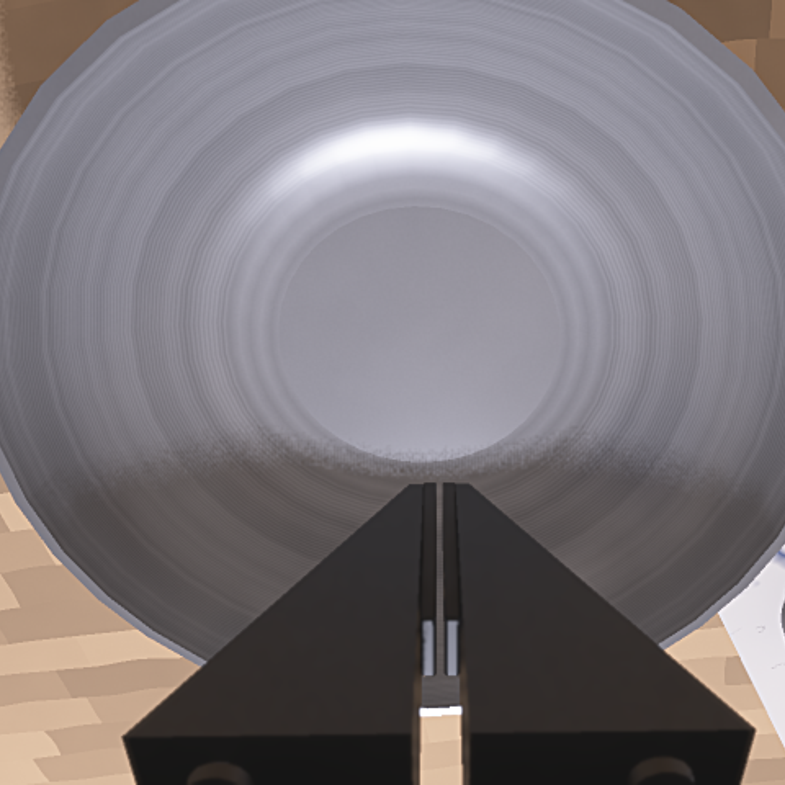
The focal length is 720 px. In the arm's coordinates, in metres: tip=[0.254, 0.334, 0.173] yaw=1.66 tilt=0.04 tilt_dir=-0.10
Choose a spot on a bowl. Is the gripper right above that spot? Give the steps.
Bowl: pixel (406, 301)
Where the gripper would land: (440, 287)
Error right in the picture ~ -0.009 m
Error up in the picture ~ -0.004 m
Picture right, in the arm's axes = (cos(yaw), sin(yaw)) = (cos(1.66), sin(1.66)) = (-0.089, 0.996)
Picture up, in the arm's axes = (-sin(yaw), cos(yaw)) = (-0.996, -0.089)
Move = error right * picture right + error up * picture up = -0.009 * (-0.089, 0.996) + (-0.004) * (-0.996, -0.089) = (0.005, -0.009) m
Goal = tip + move = (0.254, 0.334) + (0.005, -0.009) = (0.259, 0.325) m
Distance to move = sqrt(0.005**2 + (-0.009)**2) = 0.010 m
Lined up (within 0.02 m)? 0.010 < 0.02, so yes
